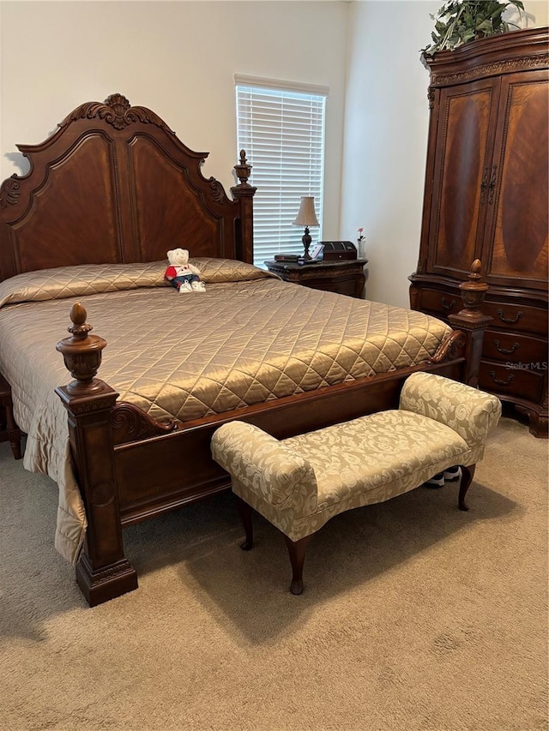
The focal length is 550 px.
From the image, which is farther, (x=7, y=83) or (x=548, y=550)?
(x=7, y=83)

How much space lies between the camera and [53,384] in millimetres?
1920

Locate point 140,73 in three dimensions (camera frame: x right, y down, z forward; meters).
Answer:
(-0.89, -1.95, 3.68)

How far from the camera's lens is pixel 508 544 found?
7.09 ft

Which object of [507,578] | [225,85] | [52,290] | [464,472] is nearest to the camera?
[507,578]

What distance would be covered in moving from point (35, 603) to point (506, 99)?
3.40 m

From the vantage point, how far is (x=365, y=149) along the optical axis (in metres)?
4.62

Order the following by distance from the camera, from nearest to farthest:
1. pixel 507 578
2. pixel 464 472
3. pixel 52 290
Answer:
pixel 507 578, pixel 464 472, pixel 52 290

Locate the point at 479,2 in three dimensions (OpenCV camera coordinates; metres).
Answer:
(1.22, -2.16, 3.29)

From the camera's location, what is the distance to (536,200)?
3119mm

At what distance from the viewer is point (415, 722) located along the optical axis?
1419 mm

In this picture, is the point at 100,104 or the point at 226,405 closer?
the point at 226,405

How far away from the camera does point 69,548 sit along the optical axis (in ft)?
5.74

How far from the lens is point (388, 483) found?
77.4 inches

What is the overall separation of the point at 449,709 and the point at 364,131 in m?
4.26

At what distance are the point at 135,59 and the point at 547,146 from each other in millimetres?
2618

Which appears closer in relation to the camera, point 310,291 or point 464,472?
point 464,472

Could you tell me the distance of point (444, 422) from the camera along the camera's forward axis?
230 centimetres

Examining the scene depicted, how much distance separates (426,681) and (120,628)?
3.03 ft

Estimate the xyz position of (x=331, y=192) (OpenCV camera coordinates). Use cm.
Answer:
(51, -154, 490)

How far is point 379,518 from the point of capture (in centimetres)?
233

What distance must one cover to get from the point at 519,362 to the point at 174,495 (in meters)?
2.30

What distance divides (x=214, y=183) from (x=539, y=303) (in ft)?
7.76
